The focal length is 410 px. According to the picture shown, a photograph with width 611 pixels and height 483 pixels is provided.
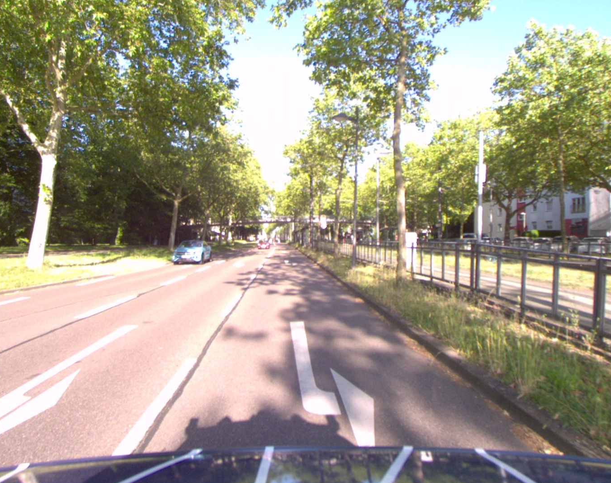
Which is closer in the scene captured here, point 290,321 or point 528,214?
point 290,321

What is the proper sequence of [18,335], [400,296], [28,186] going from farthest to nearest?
[28,186], [400,296], [18,335]

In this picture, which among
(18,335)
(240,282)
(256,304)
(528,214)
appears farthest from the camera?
(528,214)

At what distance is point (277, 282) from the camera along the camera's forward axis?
15055 mm

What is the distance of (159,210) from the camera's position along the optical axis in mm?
49086

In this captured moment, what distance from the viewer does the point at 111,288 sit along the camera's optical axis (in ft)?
45.2

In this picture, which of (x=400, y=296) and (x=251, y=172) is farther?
(x=251, y=172)

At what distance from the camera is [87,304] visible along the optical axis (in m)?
10.4

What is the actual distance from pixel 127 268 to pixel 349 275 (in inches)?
484

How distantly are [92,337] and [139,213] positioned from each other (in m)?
45.9

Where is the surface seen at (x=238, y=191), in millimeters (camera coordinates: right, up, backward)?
(-7761, 5496, -44925)

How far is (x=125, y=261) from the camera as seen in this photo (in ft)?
75.6

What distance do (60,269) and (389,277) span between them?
530 inches

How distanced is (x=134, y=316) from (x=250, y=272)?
416 inches

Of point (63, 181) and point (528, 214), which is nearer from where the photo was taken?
point (63, 181)

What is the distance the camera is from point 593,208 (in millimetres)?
49966

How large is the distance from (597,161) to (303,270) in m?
25.8

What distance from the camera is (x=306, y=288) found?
1324 centimetres

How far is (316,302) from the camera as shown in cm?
1032

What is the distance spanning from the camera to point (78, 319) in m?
8.56

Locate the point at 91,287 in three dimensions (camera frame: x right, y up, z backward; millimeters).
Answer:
(-7648, -1638, -13831)

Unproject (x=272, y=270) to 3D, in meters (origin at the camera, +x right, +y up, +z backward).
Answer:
(-1.78, -1.44, -20.34)

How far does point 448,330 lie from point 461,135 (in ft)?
106
